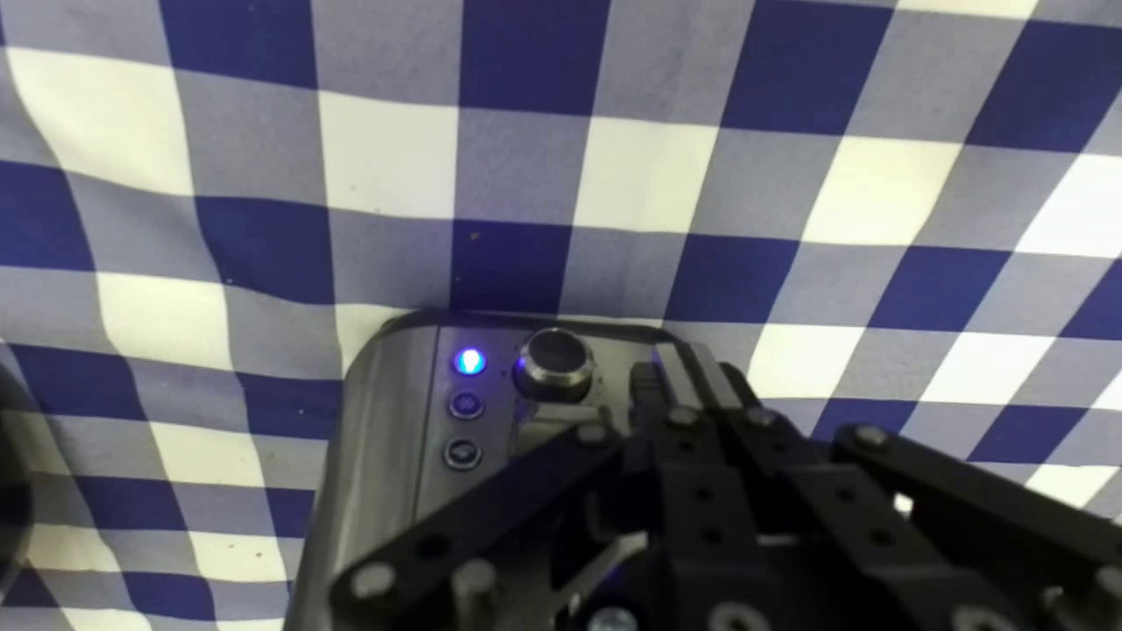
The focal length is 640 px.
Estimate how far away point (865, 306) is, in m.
0.26
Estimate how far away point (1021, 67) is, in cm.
20.7
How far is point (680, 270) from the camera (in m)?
0.25
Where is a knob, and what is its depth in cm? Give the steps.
Location: (555, 366)
Opposite edges: (518, 357), (592, 374)
Size in pixels = √((592 - 518)² + (374 - 357)²) = 76 px
Physical size ≈ 2.5 cm
Distance = focal length · physical size / size in pixels = 640 · 2.5 / 76 = 21.1 cm
